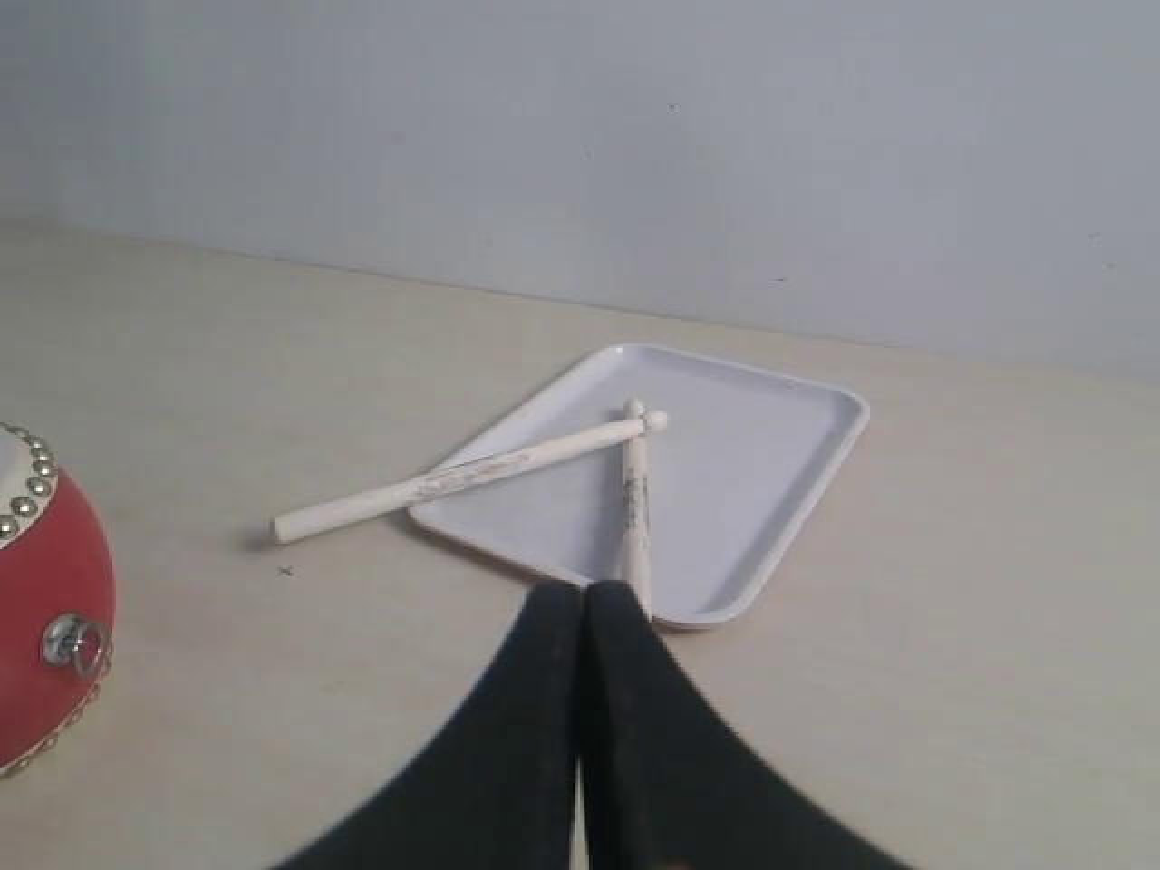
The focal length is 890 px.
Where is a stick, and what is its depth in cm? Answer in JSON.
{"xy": [299, 524], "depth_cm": 45.0}
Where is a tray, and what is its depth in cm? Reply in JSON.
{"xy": [754, 443], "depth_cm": 53.5}
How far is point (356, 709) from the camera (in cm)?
36.4
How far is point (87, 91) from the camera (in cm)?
82.3
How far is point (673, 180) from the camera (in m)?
0.657
